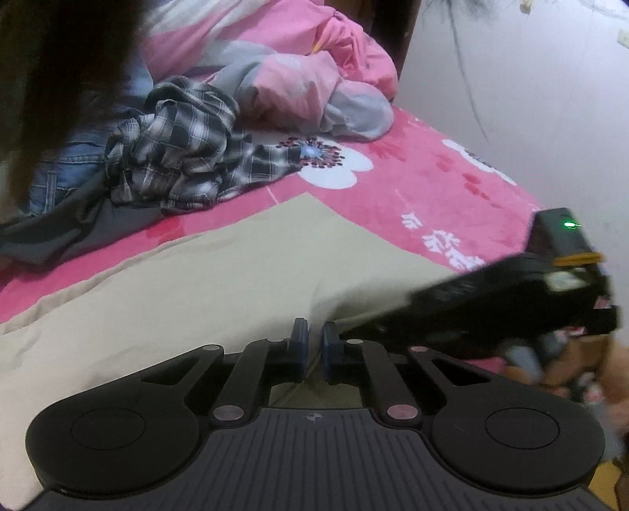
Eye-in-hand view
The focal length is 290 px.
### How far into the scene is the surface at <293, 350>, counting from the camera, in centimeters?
approx. 9.8 cm

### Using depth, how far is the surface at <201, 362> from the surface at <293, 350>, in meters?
approx. 0.032 m

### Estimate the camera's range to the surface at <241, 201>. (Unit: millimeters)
approx. 381 mm

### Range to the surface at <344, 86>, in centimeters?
approx. 56.7 cm

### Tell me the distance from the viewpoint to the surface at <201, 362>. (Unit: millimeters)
approx. 81 mm

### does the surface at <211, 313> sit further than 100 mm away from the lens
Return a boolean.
true

